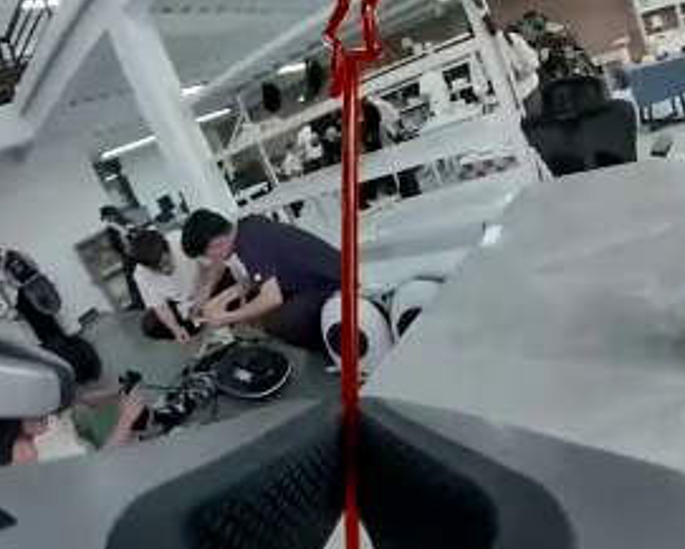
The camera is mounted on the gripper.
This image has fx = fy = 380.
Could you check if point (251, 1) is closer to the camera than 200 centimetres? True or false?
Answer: false
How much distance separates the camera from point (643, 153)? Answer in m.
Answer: approx. 3.25 metres
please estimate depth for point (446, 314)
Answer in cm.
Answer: approx. 63 centimetres
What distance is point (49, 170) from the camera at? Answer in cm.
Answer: approx. 499 centimetres
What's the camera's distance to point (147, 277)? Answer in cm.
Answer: approx. 231 centimetres
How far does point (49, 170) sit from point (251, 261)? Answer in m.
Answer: approx. 5.41 metres
